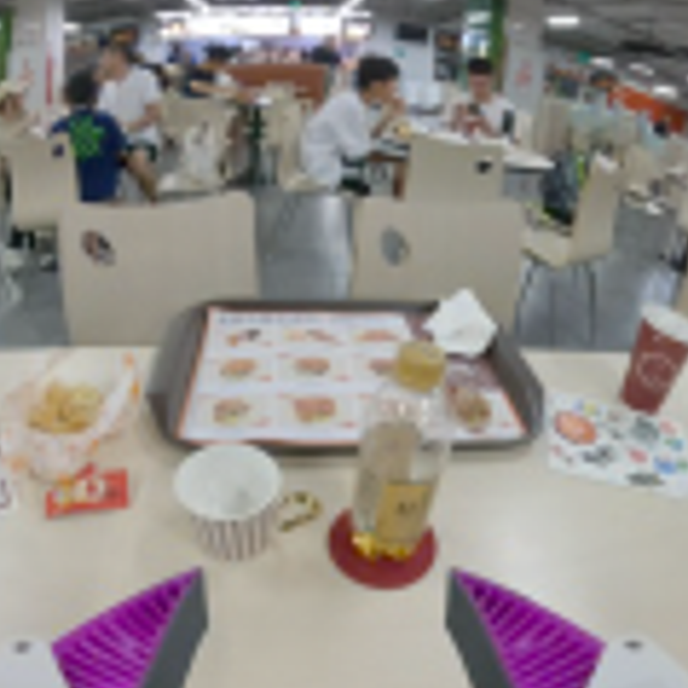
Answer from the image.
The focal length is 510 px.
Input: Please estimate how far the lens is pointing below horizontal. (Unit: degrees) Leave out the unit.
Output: 31
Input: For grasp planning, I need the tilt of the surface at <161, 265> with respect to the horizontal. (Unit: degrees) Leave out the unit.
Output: 74
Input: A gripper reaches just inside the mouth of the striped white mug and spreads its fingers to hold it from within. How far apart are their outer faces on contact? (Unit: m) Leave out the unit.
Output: 0.074
